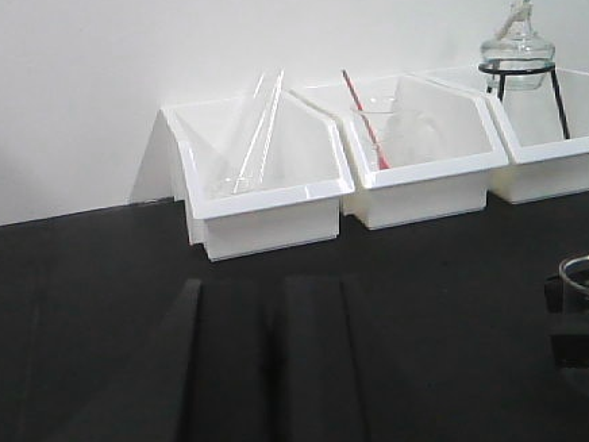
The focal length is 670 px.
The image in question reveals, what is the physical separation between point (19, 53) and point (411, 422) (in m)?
0.725

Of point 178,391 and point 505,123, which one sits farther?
point 505,123

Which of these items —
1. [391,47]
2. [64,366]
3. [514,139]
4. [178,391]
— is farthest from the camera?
[391,47]

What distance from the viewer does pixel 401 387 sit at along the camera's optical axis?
91mm

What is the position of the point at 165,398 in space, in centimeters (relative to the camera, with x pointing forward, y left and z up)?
(8.3, 1.6, -2.1)

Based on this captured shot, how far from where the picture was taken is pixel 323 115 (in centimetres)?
65.9

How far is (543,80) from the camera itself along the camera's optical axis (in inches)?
30.51

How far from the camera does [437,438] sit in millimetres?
81

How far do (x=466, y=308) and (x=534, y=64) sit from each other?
1.076ft

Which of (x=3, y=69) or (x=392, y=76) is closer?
(x=3, y=69)

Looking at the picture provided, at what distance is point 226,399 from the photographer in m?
0.088

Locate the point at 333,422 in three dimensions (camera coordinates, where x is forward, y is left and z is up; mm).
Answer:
(82, -4, -24)

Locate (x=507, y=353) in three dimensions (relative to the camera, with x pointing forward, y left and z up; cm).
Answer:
(47.0, -14.3, -8.8)

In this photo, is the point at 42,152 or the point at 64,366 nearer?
the point at 64,366

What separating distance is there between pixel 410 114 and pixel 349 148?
0.189 metres

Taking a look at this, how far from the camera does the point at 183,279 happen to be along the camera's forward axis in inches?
23.82

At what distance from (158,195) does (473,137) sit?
37.1 centimetres

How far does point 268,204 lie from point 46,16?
13.25 inches

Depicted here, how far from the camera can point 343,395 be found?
8.7cm

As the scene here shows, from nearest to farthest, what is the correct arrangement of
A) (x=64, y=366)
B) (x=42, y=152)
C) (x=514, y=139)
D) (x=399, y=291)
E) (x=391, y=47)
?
(x=64, y=366), (x=399, y=291), (x=514, y=139), (x=42, y=152), (x=391, y=47)

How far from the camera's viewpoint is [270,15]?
2.529 ft

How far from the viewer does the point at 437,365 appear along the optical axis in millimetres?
462

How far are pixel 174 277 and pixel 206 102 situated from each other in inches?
10.25
